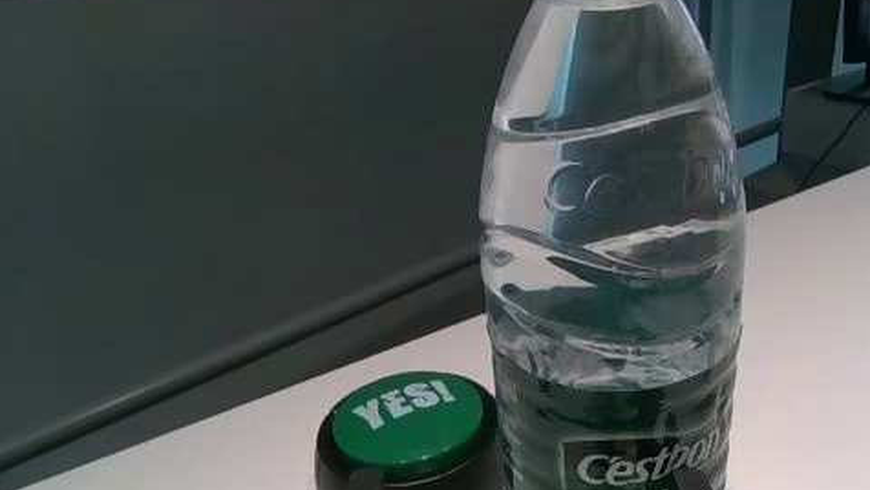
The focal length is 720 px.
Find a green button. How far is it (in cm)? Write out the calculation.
Location: (412, 425)
Opposite edges: (333, 426), (481, 426)
Span in pixels = 481 - 333 = 148 px
Actual span ≈ 6.1 cm
Depth = focal length * actual span / span in pixels = 720 * 6.1 / 148 = 29.7 cm
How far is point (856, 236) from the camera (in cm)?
48.8
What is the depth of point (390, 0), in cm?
83.6
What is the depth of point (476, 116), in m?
0.964
